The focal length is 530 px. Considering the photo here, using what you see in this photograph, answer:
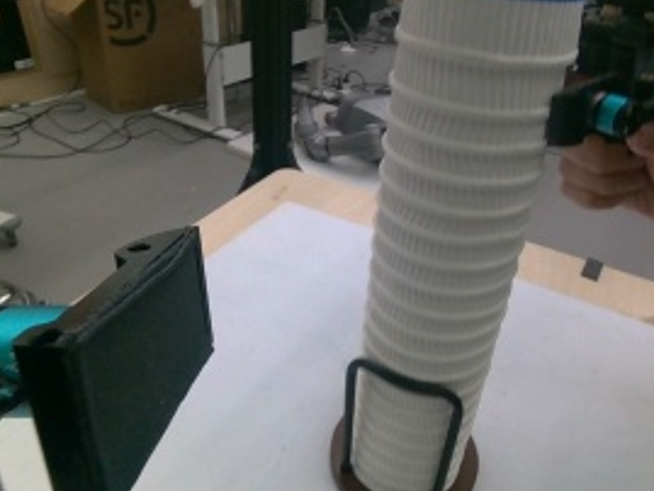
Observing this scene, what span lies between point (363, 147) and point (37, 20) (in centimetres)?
157.2

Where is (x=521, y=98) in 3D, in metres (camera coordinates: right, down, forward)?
(0.078, -0.059, 0.203)

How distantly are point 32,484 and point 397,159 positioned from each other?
328mm

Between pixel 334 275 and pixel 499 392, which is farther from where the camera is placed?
pixel 334 275

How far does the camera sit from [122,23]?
2.35 metres

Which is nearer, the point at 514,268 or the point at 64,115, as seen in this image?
the point at 514,268

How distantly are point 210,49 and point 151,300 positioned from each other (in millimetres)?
2287

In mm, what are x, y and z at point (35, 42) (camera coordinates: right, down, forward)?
(-1274, -895, 2470)

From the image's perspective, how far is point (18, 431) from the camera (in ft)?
1.33

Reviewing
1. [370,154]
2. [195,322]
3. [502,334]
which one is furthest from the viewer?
[370,154]

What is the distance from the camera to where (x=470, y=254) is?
9.45 inches

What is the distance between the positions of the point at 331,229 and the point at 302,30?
2.19 metres

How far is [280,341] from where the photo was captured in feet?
1.59

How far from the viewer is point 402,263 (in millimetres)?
256

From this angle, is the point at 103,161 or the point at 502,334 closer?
the point at 502,334

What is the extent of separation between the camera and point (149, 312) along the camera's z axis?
77 millimetres

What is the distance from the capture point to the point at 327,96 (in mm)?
2793

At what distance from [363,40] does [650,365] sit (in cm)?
375.7

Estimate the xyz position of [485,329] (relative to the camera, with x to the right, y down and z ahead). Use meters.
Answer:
(0.083, 0.044, 0.270)

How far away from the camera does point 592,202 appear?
318mm

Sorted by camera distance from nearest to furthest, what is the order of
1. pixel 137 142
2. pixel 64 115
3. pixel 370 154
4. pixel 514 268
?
pixel 514 268 < pixel 370 154 < pixel 137 142 < pixel 64 115

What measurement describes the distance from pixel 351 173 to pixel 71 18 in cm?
144.9

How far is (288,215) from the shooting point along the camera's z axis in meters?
0.67
